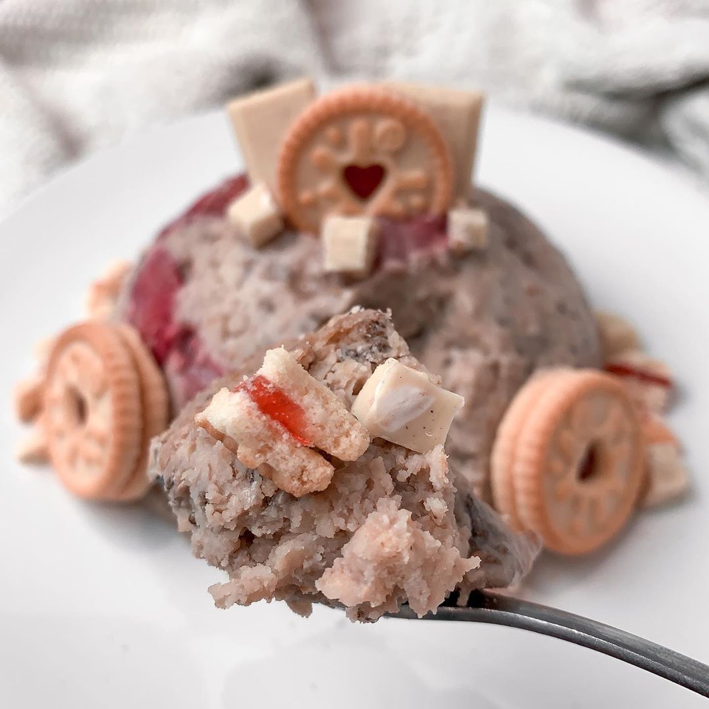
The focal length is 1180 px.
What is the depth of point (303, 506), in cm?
18.1
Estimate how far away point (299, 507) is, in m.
0.181
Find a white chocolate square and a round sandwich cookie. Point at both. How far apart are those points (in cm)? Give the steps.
White chocolate square: pixel (266, 125), depth: about 25.0 cm
Round sandwich cookie: pixel (572, 459), depth: about 24.6 cm
Offset across the image: about 9.5 cm
Depth offset = 25.0 - 24.6 = 0.4 cm
Total distance = sqrt(offset across the image^2 + depth offset^2) = sqrt(9.5^2 + 0.4^2) = 9.5 cm
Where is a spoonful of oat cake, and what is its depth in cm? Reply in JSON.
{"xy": [333, 481], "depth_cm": 18.1}
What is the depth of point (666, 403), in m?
0.271
